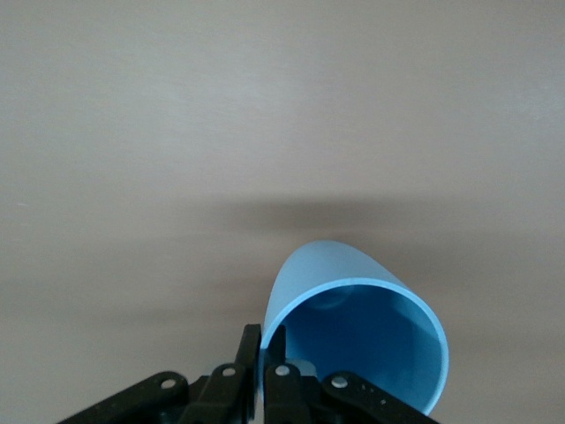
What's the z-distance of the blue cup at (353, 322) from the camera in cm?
About 23.1 centimetres.
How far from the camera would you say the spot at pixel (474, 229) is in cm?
About 32.6 centimetres.
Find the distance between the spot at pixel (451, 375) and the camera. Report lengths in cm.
About 35.6 centimetres.
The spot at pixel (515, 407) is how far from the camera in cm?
About 36.7 centimetres.
